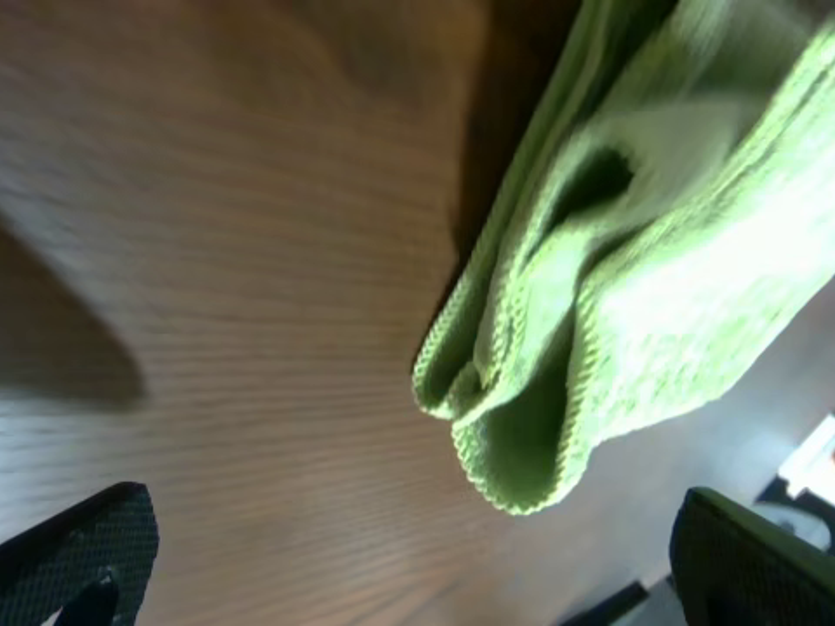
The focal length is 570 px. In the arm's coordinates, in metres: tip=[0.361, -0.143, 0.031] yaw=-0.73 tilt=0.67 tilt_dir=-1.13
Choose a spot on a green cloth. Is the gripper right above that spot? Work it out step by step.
Green cloth: pixel (738, 131)
Spot straight below the gripper: (286, 366)
Offset right in the image ~ 0.064 m
Offset up in the image ~ 0.052 m
Image right, in the arm's axes = (cos(yaw), sin(yaw)) = (cos(-0.73), sin(-0.73)) = (0.745, -0.667)
Image up, in the arm's axes = (-sin(yaw), cos(yaw)) = (0.667, 0.745)
Move = offset right * image right + offset up * image up = 0.064 * (0.745, -0.667) + 0.052 * (0.667, 0.745) = (0.082, -0.004) m
New position = tip + move = (0.361, -0.143) + (0.082, -0.004) = (0.443, -0.147) m
Distance to move = sqrt(0.082**2 + (-0.004)**2) = 0.082 m
Lined up (within 0.02 m)? 0.082 >= 0.02, so no
